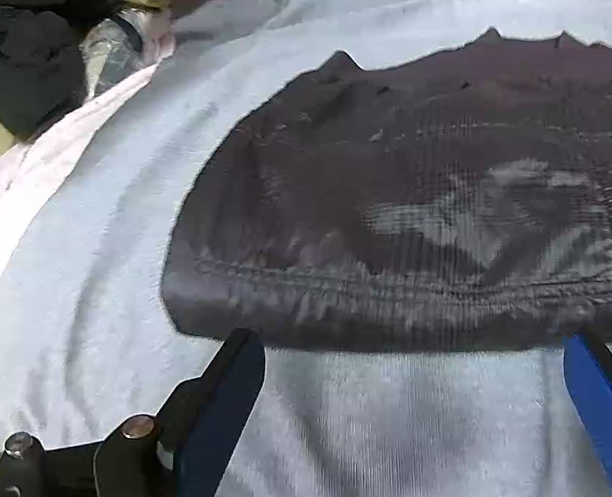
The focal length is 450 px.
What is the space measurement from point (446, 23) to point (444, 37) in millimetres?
54

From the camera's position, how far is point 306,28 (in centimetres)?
58.6

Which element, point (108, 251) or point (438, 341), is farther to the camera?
point (108, 251)

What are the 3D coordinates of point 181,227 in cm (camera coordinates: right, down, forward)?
(-7.4, -1.1, 26.1)

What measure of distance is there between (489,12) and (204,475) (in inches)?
24.95

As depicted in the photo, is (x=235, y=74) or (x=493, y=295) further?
(x=235, y=74)

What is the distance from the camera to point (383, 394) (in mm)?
223

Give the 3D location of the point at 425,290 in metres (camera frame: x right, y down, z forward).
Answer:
(0.053, 0.019, 0.198)

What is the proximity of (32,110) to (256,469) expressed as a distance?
0.567 metres

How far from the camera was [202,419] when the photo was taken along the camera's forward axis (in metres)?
0.081

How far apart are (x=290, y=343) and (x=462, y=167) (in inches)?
5.12

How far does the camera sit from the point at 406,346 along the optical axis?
0.214 m

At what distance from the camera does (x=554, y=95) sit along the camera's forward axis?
263 millimetres

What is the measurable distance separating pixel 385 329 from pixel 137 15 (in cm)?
71.5

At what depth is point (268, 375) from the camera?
0.799 feet

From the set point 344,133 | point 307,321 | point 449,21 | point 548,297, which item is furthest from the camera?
point 449,21

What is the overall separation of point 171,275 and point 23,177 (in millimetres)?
434

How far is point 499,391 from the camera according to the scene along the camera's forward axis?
0.673 ft

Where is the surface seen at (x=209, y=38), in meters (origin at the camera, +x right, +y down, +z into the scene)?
(-0.166, -0.319, 0.646)

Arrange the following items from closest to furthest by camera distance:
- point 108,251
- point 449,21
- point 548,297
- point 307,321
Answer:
point 548,297 → point 307,321 → point 108,251 → point 449,21

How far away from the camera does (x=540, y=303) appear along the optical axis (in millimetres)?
180

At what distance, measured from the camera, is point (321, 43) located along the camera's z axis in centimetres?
53.3

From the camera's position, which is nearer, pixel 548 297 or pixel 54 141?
pixel 548 297
